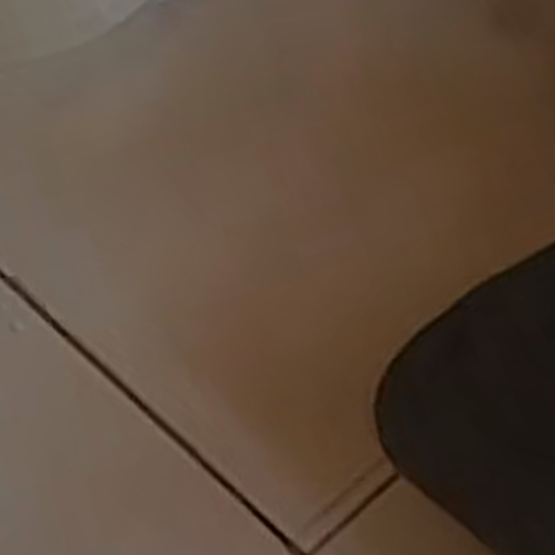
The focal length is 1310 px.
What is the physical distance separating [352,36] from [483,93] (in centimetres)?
5.7

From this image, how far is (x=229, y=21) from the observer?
52.5 cm

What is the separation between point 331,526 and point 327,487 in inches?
0.47

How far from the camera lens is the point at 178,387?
410 millimetres

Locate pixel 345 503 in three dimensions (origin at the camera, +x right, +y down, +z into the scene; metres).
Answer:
(0.019, 0.065, 0.385)

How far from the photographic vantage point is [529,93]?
20.07 inches

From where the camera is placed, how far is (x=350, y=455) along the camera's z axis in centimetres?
39.6

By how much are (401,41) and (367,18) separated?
1.9 centimetres

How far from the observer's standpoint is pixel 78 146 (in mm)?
466

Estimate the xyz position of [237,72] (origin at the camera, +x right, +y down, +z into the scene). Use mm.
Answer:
(-15, -79, 502)

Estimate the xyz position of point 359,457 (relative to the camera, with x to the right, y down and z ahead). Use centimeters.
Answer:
(2.4, 5.3, 39.5)

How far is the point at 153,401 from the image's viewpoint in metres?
0.407

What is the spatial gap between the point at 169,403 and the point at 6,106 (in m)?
0.138

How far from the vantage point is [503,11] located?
1.773ft

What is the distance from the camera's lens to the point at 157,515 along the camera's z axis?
0.455 m

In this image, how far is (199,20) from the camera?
52.3 cm
